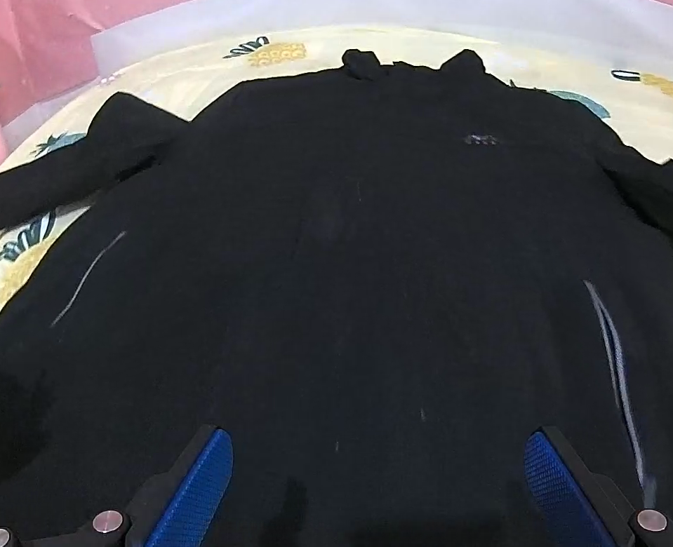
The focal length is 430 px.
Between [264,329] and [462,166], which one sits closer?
[264,329]

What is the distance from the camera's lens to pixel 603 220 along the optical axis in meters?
0.281

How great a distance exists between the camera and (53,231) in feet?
1.348

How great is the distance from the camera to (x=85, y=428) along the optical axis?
0.186 metres

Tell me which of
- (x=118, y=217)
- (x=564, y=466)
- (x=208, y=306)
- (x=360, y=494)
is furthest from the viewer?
(x=118, y=217)

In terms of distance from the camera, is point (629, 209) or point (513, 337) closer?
point (513, 337)

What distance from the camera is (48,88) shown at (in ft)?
3.452

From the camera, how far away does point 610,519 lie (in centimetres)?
6.1

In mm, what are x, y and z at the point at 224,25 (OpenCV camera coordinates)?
(-260, -563, 841)

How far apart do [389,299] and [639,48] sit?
2.654 ft

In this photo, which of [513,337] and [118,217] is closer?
[513,337]

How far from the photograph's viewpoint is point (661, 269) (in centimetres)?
23.3

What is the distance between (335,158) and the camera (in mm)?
365

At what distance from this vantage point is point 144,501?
0.245 feet

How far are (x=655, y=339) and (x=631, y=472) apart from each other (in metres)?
0.086

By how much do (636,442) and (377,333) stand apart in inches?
5.61

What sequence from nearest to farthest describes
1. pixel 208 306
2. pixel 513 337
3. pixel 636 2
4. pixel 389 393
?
pixel 389 393, pixel 513 337, pixel 208 306, pixel 636 2

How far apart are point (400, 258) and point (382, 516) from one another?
0.519ft

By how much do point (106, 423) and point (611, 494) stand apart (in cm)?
21.4

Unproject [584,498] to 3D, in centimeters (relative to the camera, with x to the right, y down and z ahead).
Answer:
(5.1, 4.6, 6.9)

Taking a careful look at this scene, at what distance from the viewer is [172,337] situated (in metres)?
0.229

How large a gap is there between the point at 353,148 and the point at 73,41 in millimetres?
1099

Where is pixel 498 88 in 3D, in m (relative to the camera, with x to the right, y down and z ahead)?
(0.188, -0.227, 0.461)
